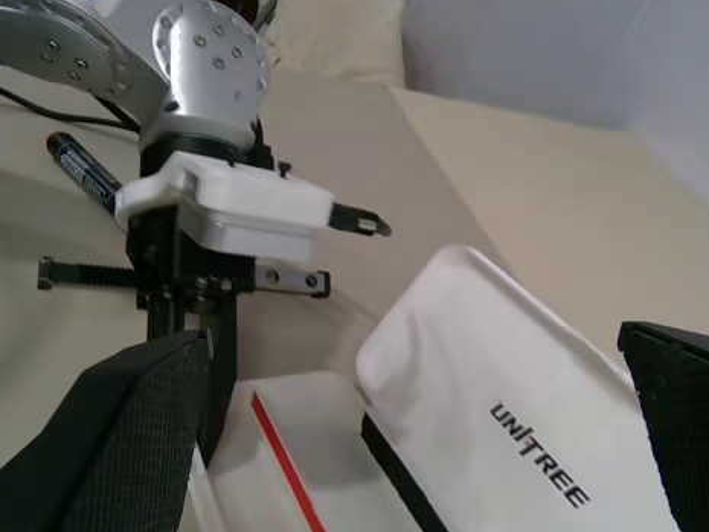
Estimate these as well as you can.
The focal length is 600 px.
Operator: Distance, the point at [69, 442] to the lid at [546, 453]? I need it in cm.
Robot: 20.2
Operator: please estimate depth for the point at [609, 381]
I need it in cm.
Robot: 21.8
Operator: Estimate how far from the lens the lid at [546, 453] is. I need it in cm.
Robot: 22.6
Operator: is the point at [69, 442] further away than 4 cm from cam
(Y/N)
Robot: Y.
